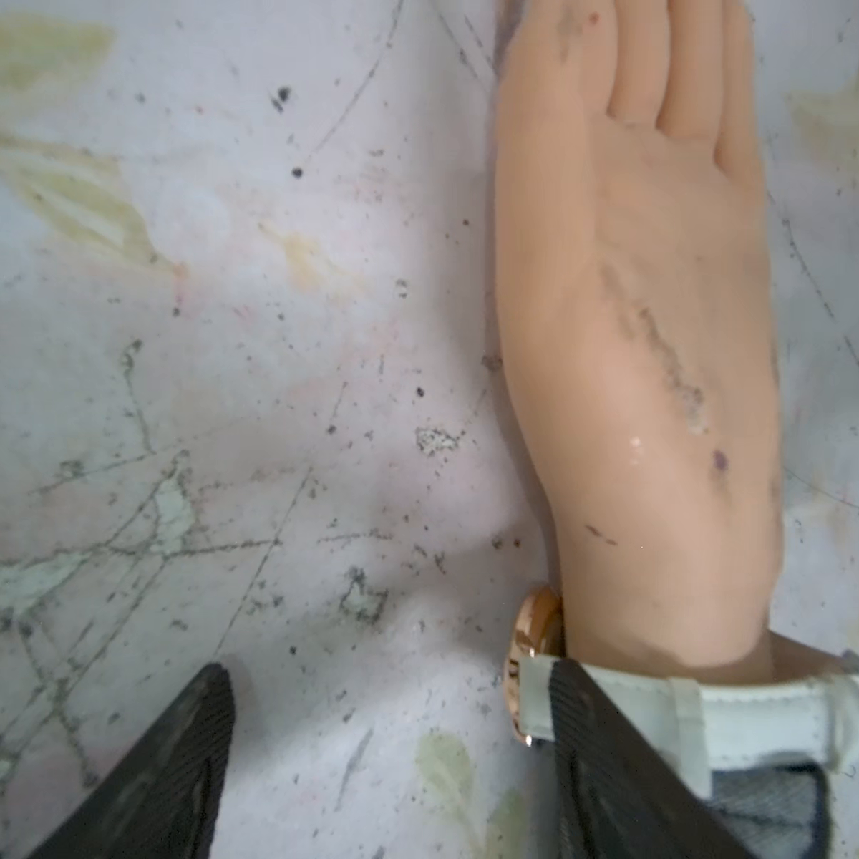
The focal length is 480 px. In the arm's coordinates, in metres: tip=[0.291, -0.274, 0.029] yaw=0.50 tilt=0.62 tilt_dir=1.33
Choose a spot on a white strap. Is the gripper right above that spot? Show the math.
White strap: pixel (808, 720)
Spot straight below the gripper: (363, 656)
Error right in the picture ≈ 0.079 m
Error up in the picture ≈ -0.008 m
Picture right, in the arm's axes = (cos(yaw), sin(yaw)) = (cos(0.50), sin(0.50)) = (0.878, 0.479)
Picture up, in the arm's axes = (-sin(yaw), cos(yaw)) = (-0.479, 0.878)
Move = error right * picture right + error up * picture up = 0.079 * (0.878, 0.479) + (-0.008) * (-0.479, 0.878) = (0.073, 0.031) m
New position = tip + move = (0.291, -0.274) + (0.073, 0.031) = (0.364, -0.243) m
Distance to move = sqrt(0.073^2 + 0.031^2) = 0.079 m
Lined up (within 0.02 m)? 0.079 >= 0.02, so no
